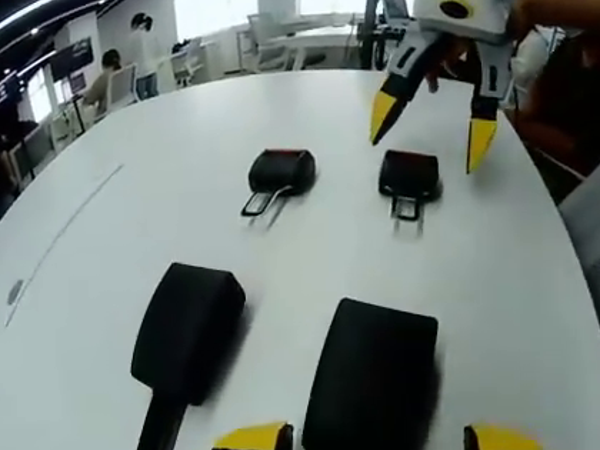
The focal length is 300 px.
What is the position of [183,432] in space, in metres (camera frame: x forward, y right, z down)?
(0.131, -0.073, 0.107)

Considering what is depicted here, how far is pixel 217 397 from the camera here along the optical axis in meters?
0.144

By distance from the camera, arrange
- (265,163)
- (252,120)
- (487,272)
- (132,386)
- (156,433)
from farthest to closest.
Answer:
(252,120), (265,163), (487,272), (132,386), (156,433)

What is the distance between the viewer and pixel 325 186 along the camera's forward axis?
0.885 feet

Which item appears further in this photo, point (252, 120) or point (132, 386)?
point (252, 120)

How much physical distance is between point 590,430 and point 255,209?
0.296 meters

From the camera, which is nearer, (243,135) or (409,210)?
(409,210)

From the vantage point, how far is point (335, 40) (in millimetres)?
1738

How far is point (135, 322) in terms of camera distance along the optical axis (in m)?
0.192

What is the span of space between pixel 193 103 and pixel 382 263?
0.564m

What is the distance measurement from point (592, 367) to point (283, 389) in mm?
195

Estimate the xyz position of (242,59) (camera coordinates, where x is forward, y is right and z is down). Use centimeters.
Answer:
(394.7, -97.6, -244.6)

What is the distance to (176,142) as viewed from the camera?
1.392ft

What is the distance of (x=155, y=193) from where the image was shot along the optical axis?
31.7 centimetres

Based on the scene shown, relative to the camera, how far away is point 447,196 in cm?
24.2

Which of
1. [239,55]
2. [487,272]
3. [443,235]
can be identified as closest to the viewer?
[487,272]

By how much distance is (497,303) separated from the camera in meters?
0.157

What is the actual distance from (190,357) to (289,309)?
0.223 ft

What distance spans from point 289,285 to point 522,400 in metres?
0.160

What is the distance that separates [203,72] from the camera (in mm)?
3937

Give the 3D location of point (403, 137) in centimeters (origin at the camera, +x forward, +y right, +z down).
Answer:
(33.3, 11.6, -10.7)

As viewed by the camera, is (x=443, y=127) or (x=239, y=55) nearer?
(x=443, y=127)

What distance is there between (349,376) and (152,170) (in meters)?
0.363
